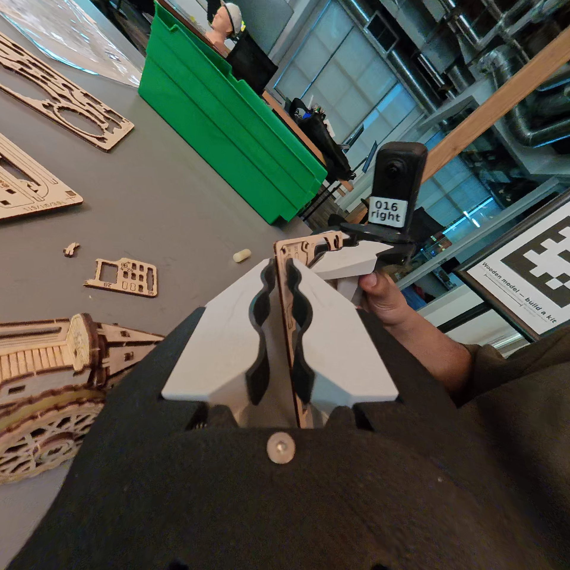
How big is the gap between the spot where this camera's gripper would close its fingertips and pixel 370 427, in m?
0.108

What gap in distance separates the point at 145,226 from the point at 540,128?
431.9cm

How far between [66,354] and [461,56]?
5493 millimetres

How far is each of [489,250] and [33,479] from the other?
826mm

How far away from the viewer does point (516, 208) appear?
2.970m

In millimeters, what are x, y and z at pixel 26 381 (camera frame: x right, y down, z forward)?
(-78, 29, 72)

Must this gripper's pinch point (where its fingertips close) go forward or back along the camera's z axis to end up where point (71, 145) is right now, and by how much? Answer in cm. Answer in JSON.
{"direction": "forward", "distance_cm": 4.2}

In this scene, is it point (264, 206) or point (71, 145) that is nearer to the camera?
point (71, 145)

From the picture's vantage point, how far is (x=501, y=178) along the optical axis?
4.397 metres

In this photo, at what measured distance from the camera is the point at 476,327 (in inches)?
91.70

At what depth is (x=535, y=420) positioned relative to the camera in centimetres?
20.6

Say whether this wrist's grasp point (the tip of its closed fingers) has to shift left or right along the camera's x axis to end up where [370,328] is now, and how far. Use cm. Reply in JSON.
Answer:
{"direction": "right", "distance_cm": 3.1}

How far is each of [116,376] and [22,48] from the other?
33.8cm

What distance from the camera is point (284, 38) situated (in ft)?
15.567

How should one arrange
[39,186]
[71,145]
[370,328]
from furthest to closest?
[71,145] > [39,186] > [370,328]

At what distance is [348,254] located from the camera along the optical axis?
0.592 ft

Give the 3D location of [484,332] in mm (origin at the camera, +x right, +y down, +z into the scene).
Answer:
(1900, 458, 2282)

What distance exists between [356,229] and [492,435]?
0.231 m

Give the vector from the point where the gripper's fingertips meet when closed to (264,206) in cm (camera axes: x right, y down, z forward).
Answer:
(-3.3, -10.8, 21.9)

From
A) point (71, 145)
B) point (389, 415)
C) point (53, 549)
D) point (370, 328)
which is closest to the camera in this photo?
point (53, 549)

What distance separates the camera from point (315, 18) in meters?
4.846

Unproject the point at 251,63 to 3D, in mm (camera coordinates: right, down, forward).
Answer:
(-349, -2271, 2454)

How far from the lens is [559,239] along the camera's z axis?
0.536 meters

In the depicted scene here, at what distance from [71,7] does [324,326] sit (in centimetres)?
61.9

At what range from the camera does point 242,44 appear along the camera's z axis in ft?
7.529

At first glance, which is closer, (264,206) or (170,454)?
(170,454)
